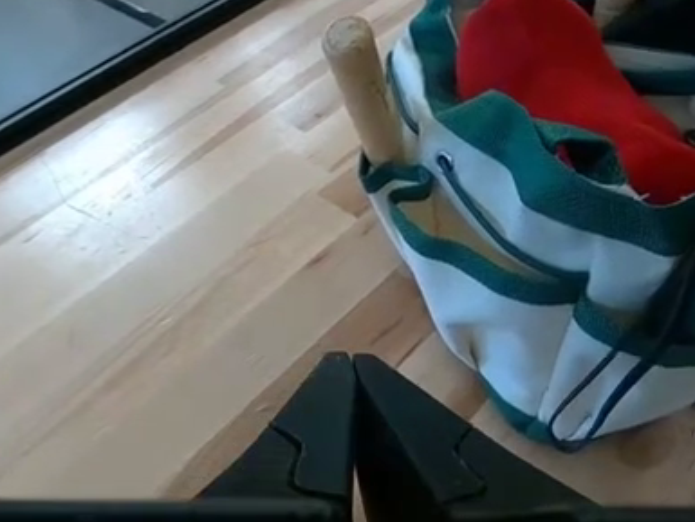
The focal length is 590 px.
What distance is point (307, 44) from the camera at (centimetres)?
About 53.3 centimetres from the camera.

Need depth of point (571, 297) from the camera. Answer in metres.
That's 0.207 metres.

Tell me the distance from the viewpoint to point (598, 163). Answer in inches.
Approximately 7.1 inches.

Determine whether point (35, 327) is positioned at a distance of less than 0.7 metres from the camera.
yep

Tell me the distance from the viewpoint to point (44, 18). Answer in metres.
It's 2.604 metres away.

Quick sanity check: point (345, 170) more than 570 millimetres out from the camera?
nope

